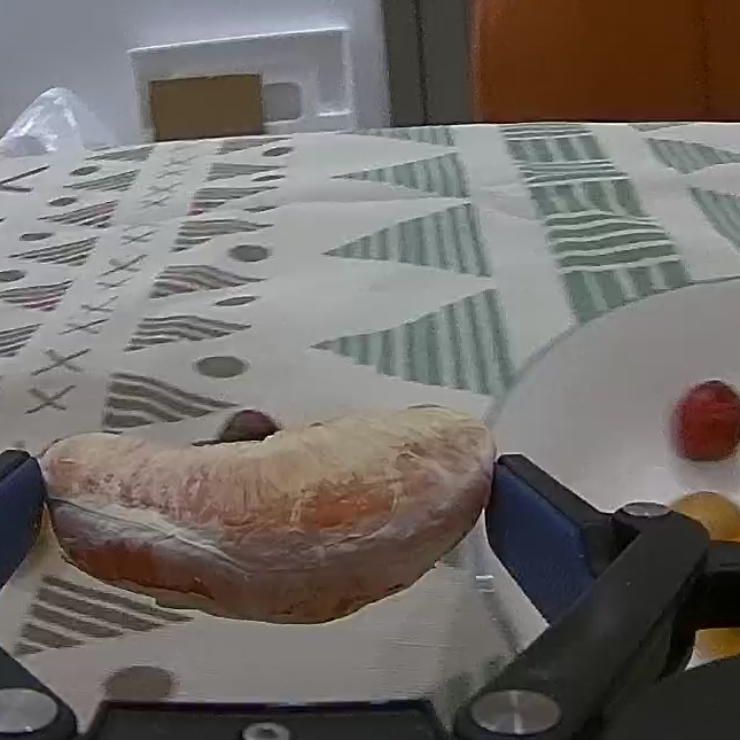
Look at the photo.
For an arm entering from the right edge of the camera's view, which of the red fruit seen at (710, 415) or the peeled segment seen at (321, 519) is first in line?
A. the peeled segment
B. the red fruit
B
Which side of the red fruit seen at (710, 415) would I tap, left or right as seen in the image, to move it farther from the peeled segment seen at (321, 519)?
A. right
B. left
B
